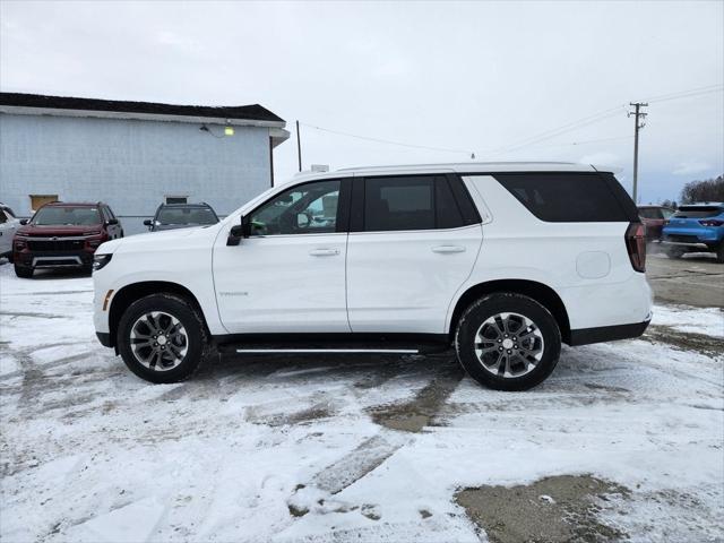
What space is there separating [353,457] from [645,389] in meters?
2.73

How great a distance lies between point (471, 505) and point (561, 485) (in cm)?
58

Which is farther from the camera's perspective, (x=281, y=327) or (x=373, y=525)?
(x=281, y=327)

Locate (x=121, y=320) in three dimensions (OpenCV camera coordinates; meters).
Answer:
(-2.10, 0.43, 4.31)

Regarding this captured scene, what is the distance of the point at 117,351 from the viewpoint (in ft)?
14.5

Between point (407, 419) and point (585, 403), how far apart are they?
1459 mm

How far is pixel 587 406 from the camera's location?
383cm

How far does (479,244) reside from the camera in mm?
4004

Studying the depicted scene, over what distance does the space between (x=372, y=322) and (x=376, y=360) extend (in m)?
0.98

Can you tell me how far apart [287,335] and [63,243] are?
9255 mm

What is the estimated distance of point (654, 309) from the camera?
7535 millimetres

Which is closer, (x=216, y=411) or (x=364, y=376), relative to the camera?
(x=216, y=411)

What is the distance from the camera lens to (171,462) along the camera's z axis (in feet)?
10.0

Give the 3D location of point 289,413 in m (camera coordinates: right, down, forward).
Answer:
(-0.55, 1.08, 3.73)

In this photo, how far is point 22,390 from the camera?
432 centimetres

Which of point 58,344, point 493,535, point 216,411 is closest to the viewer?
point 493,535

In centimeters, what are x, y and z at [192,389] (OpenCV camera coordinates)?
(-147, 103, 427)

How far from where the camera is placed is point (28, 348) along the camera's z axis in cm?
565

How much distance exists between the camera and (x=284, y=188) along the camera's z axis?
14.1 feet

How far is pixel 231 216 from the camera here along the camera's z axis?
4301 millimetres

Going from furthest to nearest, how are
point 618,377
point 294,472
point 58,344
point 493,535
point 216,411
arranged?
1. point 58,344
2. point 618,377
3. point 216,411
4. point 294,472
5. point 493,535

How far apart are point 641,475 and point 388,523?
1554mm

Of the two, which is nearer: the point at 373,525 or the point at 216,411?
the point at 373,525
